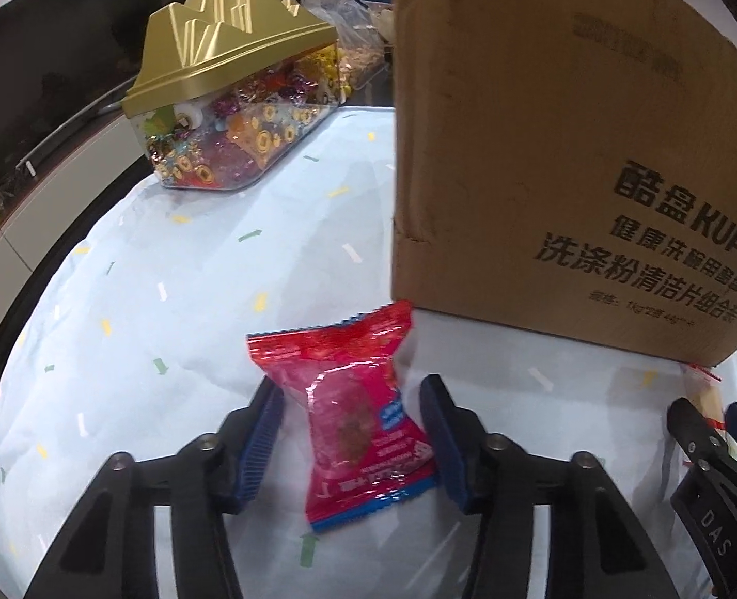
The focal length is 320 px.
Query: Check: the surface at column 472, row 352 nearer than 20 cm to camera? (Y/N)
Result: Y
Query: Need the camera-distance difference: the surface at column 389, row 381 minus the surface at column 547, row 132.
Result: Roughly 3.0 cm farther from the camera.
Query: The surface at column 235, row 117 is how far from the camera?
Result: About 18.2 cm.
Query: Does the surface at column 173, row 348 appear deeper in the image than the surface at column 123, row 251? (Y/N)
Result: N
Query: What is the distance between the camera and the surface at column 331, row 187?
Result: 21.0 cm, roughly.
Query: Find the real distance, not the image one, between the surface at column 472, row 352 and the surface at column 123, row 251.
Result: Close to 24.2 cm.
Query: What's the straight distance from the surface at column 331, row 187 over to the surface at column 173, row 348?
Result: My estimate is 14.5 cm.
